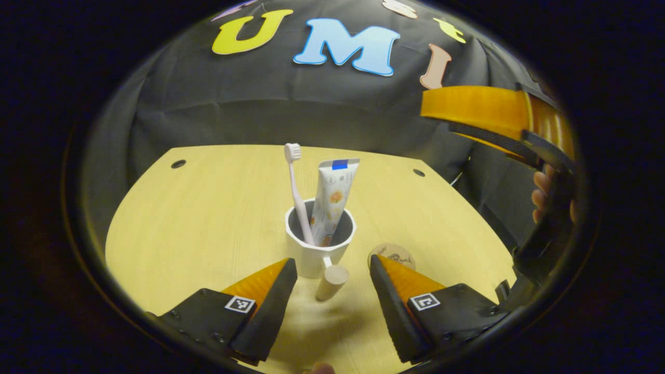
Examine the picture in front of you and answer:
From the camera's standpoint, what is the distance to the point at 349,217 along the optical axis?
20.6cm

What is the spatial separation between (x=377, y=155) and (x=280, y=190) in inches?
18.76

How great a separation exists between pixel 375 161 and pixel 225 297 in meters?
0.632

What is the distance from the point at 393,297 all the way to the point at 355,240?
0.223 metres

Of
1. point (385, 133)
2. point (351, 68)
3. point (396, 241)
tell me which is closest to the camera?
point (396, 241)

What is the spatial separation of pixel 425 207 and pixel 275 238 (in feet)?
1.358

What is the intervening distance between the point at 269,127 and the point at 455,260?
72.8cm

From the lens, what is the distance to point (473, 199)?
63.7 centimetres

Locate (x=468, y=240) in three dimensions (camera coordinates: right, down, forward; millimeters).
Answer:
(401, 155, 342)

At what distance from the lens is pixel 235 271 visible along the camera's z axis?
194 mm

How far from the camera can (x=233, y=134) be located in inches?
20.11

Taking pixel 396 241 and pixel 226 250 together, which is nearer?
pixel 226 250

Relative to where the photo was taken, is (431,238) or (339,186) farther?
(431,238)

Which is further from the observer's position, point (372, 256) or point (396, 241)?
point (396, 241)

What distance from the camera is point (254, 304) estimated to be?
6.3cm

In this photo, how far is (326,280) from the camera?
5.14 inches

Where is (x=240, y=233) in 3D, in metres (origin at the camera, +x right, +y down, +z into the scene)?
(-0.158, 0.080, 0.253)

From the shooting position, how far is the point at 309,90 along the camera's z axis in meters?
0.466

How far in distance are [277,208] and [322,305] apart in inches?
8.82

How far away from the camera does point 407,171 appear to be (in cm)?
61.0

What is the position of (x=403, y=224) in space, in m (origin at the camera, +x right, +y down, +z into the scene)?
(0.171, 0.083, 0.360)

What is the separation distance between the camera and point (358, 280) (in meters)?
0.230

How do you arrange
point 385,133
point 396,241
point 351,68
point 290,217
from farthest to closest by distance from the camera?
point 385,133 → point 351,68 → point 396,241 → point 290,217
